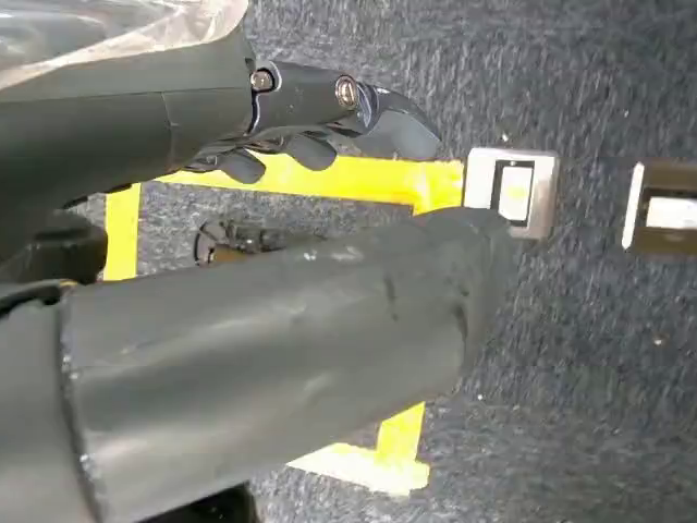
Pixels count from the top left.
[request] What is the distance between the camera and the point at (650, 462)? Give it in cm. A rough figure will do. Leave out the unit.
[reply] 73
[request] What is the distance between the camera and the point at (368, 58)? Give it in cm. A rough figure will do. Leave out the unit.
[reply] 71
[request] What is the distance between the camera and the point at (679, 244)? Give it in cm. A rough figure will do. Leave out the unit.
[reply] 69
